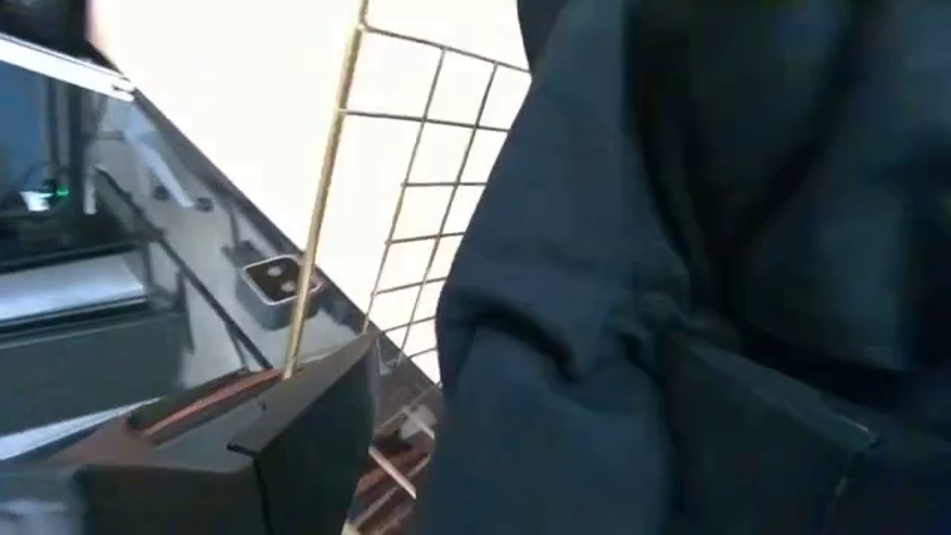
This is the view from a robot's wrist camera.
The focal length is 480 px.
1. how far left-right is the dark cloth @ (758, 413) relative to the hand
Right: 3.3 cm.
